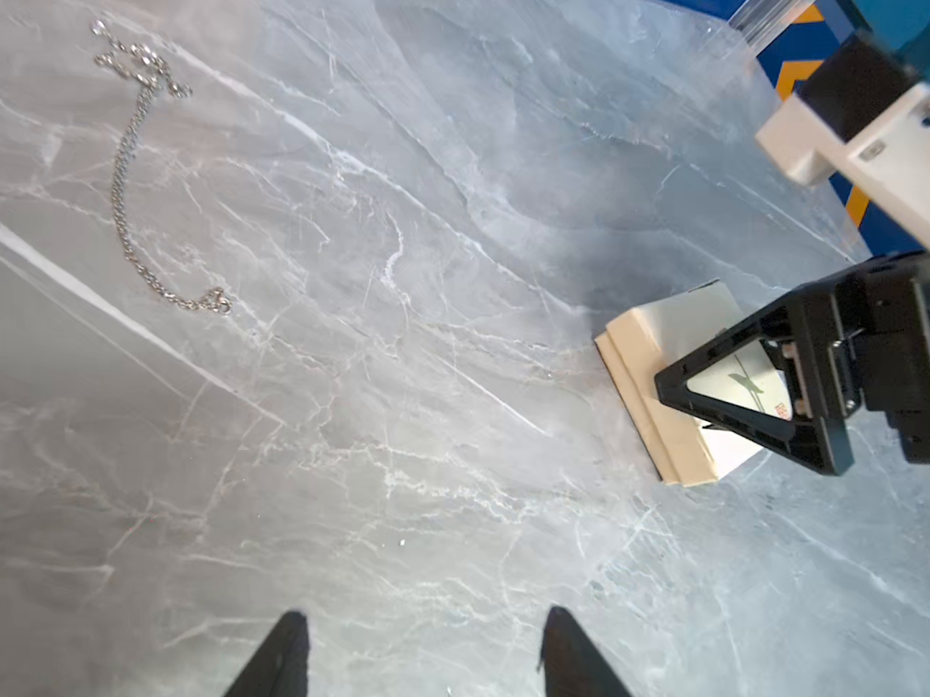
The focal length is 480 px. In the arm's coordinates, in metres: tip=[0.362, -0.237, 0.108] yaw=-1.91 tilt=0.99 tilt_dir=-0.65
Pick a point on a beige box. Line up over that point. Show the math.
Beige box: pixel (652, 334)
Spot straight below the gripper: (319, 623)
Error right in the image ≈ 0.151 m
Error up in the image ≈ 0.123 m
Image right, in the arm's axes = (cos(yaw), sin(yaw)) = (cos(-1.91), sin(-1.91)) = (-0.333, -0.943)
Image up, in the arm's axes = (-sin(yaw), cos(yaw)) = (0.943, -0.333)
Move = error right × image right + error up × image up = 0.151 × (-0.333, -0.943) + 0.123 × (0.943, -0.333) = (0.066, -0.183) m
Target = tip + move = (0.362, -0.237) + (0.066, -0.183) = (0.428, -0.420) m
Length of the move = √(0.066² + (-0.183)²) = 0.195 m
Lined up to begin with (within 0.02 m)? 0.195 ≥ 0.02, so no
